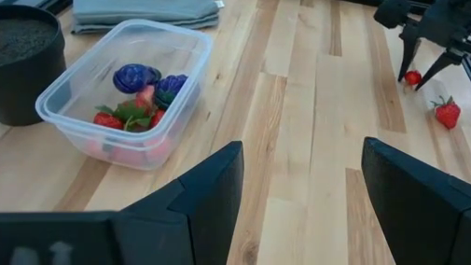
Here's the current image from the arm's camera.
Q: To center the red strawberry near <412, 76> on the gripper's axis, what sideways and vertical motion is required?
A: right by 21.2 cm, then down by 7.5 cm
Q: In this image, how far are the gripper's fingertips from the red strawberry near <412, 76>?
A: ~43.4 cm
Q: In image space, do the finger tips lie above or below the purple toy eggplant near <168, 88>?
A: below
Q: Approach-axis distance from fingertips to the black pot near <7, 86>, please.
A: ~18.7 cm
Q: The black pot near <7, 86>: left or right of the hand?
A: left
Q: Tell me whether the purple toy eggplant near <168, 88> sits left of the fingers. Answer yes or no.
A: yes
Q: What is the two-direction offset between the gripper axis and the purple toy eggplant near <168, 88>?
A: left by 13.5 cm, then down by 5.3 cm
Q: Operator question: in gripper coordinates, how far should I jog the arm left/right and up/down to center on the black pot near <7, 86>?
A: left by 27.5 cm, then down by 3.3 cm
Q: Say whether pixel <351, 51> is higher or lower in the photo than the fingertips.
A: higher
